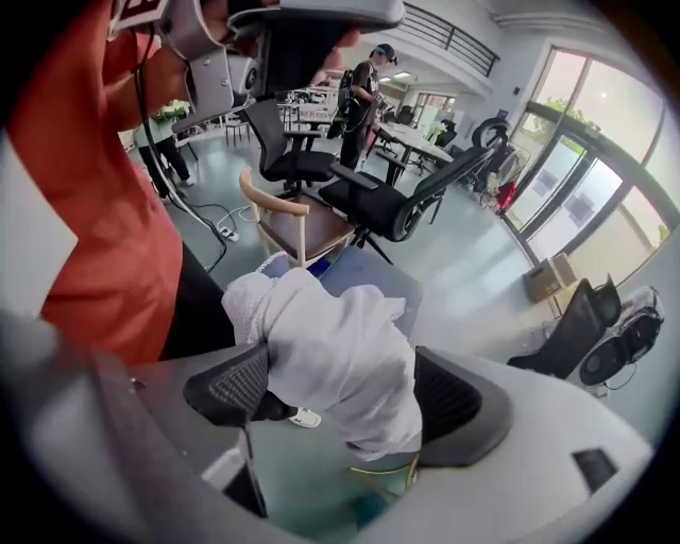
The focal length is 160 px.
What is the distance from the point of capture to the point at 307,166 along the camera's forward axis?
1.06m

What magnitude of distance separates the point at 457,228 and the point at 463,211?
0.76 meters

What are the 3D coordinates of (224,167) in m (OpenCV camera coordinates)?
(-1.735, -1.559, 1.881)

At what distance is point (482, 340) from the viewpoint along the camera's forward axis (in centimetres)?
111.4

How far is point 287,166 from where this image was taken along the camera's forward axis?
3.574 ft

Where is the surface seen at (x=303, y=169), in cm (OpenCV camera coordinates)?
(-25.9, -72.6, 103.3)

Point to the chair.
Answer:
[372,278]

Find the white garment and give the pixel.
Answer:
[328,341]

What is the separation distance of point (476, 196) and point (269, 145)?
4.41 metres

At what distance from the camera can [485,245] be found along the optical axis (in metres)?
1.91

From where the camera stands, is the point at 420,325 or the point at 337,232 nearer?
the point at 337,232

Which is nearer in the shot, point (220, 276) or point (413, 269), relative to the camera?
point (220, 276)

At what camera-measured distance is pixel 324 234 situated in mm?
833

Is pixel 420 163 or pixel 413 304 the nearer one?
pixel 413 304

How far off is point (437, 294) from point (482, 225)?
7.156 feet

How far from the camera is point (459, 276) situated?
4.834 ft

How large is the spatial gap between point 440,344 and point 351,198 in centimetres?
120.9

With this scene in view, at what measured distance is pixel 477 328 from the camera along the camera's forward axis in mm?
1174

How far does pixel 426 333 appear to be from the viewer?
3.564 feet
